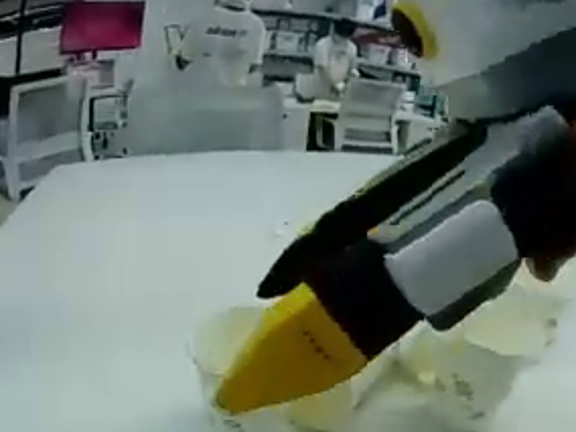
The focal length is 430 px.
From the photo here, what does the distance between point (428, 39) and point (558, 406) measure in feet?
1.06

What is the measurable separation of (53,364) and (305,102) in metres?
2.94

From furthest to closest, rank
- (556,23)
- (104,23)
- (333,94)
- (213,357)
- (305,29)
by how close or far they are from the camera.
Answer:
(305,29) → (333,94) → (104,23) → (213,357) → (556,23)

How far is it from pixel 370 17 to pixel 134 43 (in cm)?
292.3

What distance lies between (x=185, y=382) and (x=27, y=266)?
1.100ft

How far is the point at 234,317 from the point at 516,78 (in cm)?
20.3

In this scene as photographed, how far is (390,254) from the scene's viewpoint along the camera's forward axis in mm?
123

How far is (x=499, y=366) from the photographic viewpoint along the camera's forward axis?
0.23 meters

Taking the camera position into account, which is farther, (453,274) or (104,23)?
(104,23)

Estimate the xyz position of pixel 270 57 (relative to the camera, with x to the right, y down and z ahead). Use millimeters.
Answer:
(-246, -1699, 4381)

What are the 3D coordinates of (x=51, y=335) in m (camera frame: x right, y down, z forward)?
(-0.237, 0.098, 0.364)

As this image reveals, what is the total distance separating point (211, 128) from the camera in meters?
1.16

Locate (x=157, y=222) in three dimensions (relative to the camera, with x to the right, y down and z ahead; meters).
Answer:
(-0.202, 0.002, 0.641)

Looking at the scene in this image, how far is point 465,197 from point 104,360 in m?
0.33

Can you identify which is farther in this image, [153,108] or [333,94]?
[333,94]

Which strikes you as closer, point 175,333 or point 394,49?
point 175,333

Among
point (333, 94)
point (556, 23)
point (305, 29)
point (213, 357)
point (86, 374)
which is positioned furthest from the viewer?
point (305, 29)

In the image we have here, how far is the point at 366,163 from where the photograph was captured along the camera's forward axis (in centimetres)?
110.7

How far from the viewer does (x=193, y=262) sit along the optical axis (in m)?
0.51

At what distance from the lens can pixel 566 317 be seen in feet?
1.40

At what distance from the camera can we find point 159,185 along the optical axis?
0.83 metres

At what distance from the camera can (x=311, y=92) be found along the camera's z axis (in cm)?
365.6

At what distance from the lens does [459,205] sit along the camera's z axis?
4.60 inches
